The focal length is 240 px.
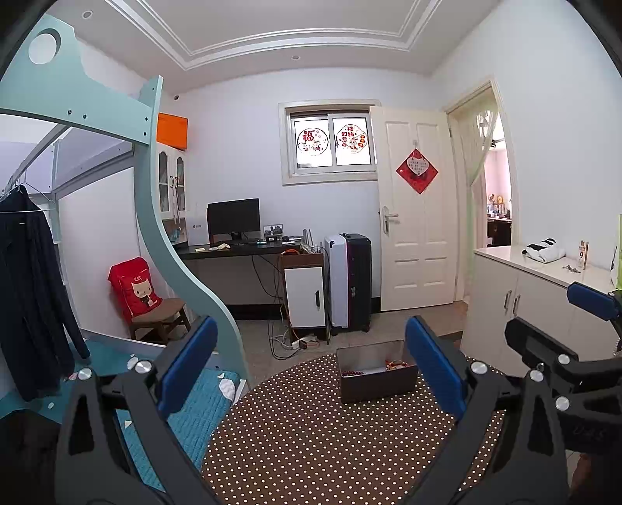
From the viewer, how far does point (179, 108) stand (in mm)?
2080

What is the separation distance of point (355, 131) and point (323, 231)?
111.2cm

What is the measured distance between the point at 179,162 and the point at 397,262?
239.1 centimetres

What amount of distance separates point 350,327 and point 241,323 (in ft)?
3.517

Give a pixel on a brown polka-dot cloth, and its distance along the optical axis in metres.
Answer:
(311, 439), 0.288 metres

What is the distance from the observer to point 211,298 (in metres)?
0.783

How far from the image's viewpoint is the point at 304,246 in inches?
69.73

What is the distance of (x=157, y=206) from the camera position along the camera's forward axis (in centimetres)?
76.1

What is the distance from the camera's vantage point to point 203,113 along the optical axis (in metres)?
2.090

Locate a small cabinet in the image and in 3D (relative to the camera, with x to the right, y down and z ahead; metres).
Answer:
[305, 295], at (-0.044, 0.328, 1.721)

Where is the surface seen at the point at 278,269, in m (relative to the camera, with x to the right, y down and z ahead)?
(-0.331, 0.187, 2.339)

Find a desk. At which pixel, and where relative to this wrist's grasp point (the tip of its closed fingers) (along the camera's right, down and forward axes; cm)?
[237, 249], offset (-57.9, -4.8, 167.9)

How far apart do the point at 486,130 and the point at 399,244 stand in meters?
1.446

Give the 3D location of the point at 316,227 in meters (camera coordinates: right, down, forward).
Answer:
(0.043, -0.226, 2.261)

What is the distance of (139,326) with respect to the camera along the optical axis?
4.420 ft

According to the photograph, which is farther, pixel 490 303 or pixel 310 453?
pixel 490 303

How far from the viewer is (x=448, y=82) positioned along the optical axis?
66.59 inches

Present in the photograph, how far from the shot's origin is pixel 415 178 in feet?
6.726

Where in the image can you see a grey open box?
(375, 371)

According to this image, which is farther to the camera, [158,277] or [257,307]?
[257,307]

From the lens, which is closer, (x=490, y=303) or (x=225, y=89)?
(x=490, y=303)
